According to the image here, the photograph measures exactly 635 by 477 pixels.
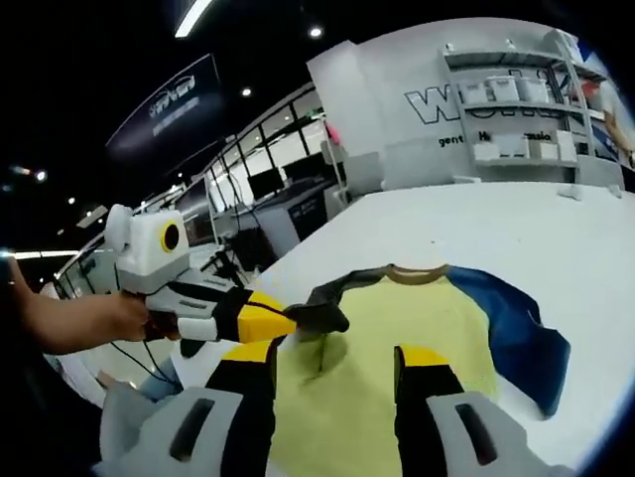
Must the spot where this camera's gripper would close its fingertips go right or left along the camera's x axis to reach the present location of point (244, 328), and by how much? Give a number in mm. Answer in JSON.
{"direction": "left", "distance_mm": 74}

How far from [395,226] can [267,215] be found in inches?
77.64

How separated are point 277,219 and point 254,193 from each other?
81.1cm

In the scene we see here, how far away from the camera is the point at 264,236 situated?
253.4 centimetres

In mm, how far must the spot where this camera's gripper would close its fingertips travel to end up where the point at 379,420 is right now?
153

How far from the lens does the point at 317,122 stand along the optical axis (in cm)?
329.0

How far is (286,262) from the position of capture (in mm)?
681

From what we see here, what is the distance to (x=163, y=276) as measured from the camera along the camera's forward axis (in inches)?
5.42

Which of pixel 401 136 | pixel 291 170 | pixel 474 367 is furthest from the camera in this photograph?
pixel 291 170

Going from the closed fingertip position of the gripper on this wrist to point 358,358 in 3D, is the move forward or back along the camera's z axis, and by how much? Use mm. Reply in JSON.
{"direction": "forward", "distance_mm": 131}

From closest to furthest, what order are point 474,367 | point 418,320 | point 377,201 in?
point 474,367, point 418,320, point 377,201

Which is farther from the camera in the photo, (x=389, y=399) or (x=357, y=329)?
(x=357, y=329)

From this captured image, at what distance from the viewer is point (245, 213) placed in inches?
101.31

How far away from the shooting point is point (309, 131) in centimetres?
345.7

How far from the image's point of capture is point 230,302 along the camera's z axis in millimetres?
158

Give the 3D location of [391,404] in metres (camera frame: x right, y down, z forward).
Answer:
(0.071, 0.181, 0.186)

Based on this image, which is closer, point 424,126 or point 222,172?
point 424,126

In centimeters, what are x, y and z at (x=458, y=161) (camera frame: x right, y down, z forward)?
(155.9, -105.4, 202.8)

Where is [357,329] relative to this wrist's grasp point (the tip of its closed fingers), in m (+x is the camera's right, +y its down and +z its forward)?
(0.033, 0.072, 0.185)

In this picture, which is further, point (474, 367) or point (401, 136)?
point (401, 136)

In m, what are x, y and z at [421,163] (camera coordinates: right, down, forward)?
(0.681, -0.635, 1.368)

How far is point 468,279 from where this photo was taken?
1.024 feet

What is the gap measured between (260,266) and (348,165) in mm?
1723

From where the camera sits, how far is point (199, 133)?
18.88 inches

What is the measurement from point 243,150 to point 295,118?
193.1cm

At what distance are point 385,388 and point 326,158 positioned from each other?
2776 millimetres

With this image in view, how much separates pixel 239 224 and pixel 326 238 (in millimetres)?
2392
